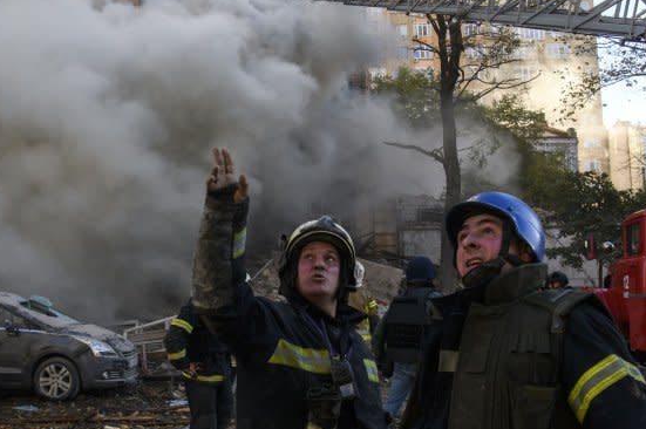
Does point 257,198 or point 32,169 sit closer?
point 32,169

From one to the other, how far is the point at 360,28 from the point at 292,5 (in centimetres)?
197

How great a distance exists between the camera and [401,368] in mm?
5561

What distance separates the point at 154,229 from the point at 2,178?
11.1 ft

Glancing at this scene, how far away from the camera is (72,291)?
13.6 metres

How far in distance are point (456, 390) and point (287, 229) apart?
19054mm

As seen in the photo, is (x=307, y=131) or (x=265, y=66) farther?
(x=307, y=131)

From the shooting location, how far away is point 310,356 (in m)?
2.19

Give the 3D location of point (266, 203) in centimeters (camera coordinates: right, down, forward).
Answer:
(-176, -35, 2011)

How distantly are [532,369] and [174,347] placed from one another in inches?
152

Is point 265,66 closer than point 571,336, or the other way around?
point 571,336

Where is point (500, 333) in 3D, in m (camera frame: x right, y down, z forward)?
(0.43, 0.29, 1.63)

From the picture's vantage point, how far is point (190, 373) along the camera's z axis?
512 centimetres

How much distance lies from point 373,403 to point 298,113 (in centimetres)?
1542

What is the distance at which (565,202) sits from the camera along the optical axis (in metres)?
20.7

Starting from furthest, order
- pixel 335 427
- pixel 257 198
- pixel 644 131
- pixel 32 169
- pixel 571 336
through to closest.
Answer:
pixel 644 131 > pixel 257 198 > pixel 32 169 > pixel 335 427 > pixel 571 336

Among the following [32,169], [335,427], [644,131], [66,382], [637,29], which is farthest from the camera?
[644,131]

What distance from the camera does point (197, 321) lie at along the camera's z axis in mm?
5065

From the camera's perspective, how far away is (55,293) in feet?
44.0

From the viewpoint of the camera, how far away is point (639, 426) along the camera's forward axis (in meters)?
1.44

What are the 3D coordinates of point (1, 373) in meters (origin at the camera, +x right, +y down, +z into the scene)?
(-4.16, 2.06, 8.14)

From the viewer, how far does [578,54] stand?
15325 mm

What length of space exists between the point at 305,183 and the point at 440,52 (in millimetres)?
6882
